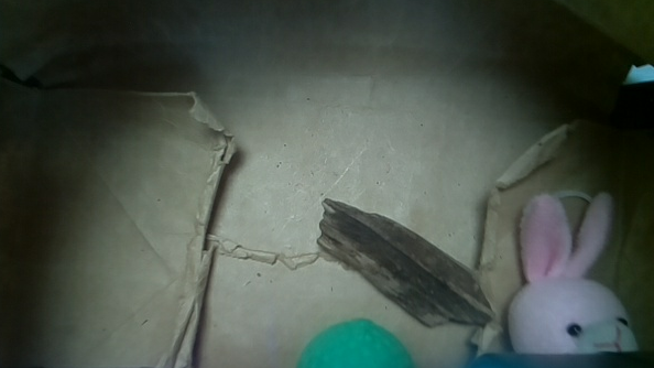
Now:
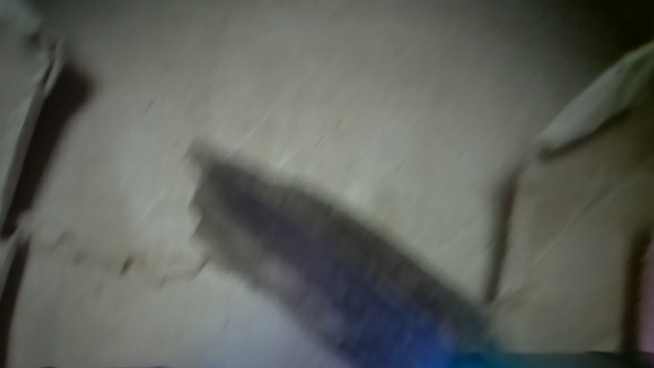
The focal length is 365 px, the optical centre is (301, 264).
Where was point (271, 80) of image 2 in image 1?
[348, 148]
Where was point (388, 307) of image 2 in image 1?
[423, 272]
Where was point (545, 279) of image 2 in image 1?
[506, 253]
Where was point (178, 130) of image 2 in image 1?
[297, 180]
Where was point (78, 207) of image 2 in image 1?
[242, 227]
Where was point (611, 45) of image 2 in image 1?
[551, 109]
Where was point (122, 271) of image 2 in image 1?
[272, 262]
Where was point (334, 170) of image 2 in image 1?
[387, 198]
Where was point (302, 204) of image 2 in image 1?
[380, 224]
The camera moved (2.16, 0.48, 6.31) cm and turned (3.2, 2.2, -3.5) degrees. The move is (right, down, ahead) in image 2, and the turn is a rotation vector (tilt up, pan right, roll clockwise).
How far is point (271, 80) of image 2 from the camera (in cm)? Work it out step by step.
Match in image 1: (348, 148)
Lens distortion: small
Corrected for the turn = (348, 148) rotated by (-3.2, -2.2, 3.5) degrees = (339, 173)
Disparity in y = 173 - 80 = 93 px
Pixels from centre = 173 - 264 = -91 px
Depth = (focal length * move down - pixels from centre * move ahead) / disparity = (365 * 0.48 - (-91) * 6.31) / 93 = (175.2 - (-574.21)) / 93 = 749.41 / 93 = 8.1 cm
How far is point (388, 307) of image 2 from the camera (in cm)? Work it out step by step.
Match in image 1: (423, 272)
Lens distortion: small
Corrected for the turn = (423, 272) rotated by (-3.2, -2.2, 3.5) degrees = (407, 299)
Disparity in x = 407 - 388 = 19 px
Pixels from centre = 407 - 301 = 106 px
Depth = (focal length * move right - pixels from centre * move ahead) / disparity = (365 * 2.16 - 106 * 6.31) / 19 = (788.4 - 668.86) / 19 = 119.54 / 19 = 6.3 cm
